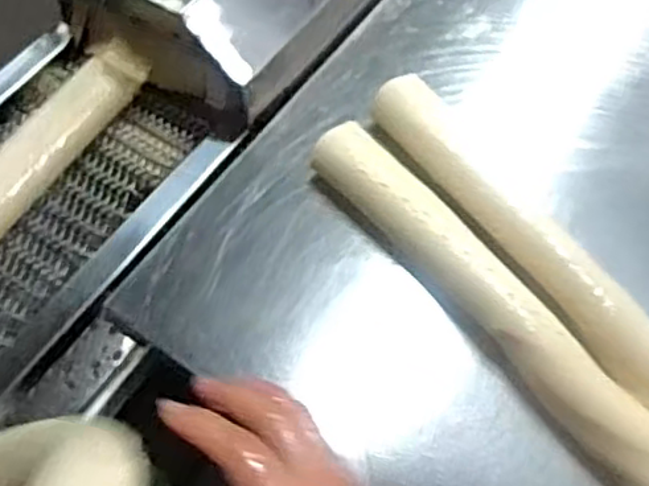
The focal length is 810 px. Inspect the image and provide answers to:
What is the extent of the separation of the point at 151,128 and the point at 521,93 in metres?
0.309

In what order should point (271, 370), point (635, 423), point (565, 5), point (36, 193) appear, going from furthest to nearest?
1. point (565, 5)
2. point (36, 193)
3. point (271, 370)
4. point (635, 423)

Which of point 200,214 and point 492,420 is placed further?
point 200,214

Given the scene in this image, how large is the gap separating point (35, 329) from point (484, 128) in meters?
0.374

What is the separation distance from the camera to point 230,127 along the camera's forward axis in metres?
0.663

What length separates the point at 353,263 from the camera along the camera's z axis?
1.977ft

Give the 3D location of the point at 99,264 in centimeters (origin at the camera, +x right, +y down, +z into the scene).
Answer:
(-16.5, 1.5, 61.7)

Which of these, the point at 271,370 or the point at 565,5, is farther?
the point at 565,5

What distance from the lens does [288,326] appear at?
1.919ft

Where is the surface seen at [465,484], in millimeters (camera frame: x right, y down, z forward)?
(93, 156, 539)

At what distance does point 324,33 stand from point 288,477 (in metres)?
0.392

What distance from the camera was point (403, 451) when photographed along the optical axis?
1.801 ft

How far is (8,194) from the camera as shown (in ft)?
1.995

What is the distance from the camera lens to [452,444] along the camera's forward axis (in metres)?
0.547

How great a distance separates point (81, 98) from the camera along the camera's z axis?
0.639 meters

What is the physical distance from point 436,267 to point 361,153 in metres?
0.103

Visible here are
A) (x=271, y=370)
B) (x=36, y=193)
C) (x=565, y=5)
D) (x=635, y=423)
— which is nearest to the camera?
(x=635, y=423)

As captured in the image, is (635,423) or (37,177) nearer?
(635,423)

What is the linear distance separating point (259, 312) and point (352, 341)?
2.73 inches

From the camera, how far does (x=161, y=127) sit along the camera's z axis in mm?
667

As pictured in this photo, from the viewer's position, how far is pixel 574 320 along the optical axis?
0.563 metres

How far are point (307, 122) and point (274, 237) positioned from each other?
0.348 feet

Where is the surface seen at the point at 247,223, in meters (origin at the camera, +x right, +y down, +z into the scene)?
(-0.057, -0.015, 0.618)
